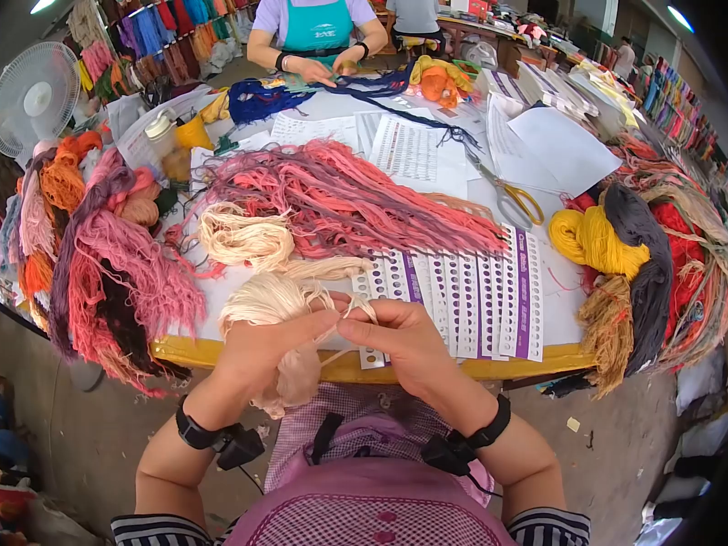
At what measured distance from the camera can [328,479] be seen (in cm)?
25.4

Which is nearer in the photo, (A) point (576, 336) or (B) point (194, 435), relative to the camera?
(B) point (194, 435)

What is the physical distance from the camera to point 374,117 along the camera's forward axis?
2.110 ft

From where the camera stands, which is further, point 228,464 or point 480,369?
point 480,369

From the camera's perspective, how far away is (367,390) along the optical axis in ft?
1.764

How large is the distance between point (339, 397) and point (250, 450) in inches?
11.29

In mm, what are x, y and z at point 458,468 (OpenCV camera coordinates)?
(114, 220, 249)

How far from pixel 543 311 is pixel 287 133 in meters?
0.655

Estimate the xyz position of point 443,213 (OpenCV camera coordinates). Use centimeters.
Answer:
(13.5, -9.9, 45.1)

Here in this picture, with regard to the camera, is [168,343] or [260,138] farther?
[260,138]

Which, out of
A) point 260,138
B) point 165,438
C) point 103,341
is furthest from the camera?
point 260,138

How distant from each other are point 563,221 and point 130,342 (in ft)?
2.602

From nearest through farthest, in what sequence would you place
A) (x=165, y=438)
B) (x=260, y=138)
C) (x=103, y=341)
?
(x=165, y=438)
(x=103, y=341)
(x=260, y=138)

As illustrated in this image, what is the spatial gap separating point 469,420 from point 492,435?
0.041 meters

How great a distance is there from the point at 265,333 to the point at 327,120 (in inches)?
23.44

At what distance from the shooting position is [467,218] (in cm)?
44.8

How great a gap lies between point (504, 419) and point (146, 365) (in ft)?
1.721

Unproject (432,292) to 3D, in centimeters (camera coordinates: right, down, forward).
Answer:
(10.2, 2.9, 40.7)

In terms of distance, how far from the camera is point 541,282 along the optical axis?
41.4 centimetres

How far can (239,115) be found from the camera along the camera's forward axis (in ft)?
2.156

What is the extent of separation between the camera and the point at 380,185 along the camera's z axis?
0.492m

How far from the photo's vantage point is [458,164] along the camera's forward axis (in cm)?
54.2

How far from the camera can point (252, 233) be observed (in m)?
0.423
